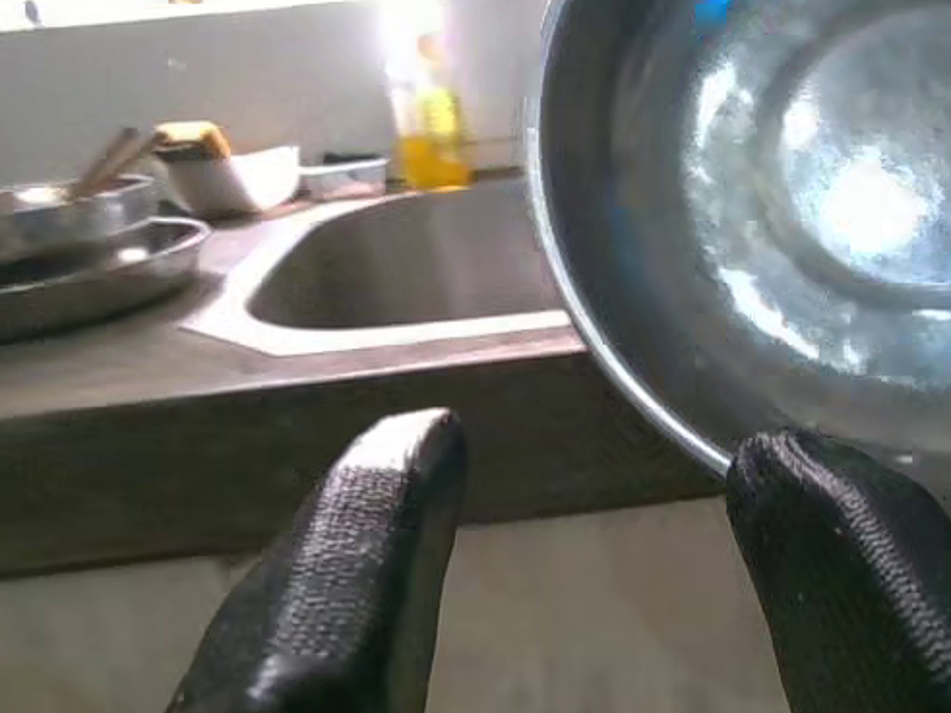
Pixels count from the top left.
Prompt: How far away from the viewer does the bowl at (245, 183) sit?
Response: Approximately 29in

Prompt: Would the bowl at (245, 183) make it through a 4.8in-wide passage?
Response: Yes

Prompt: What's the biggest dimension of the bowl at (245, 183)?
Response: Approximately 5in

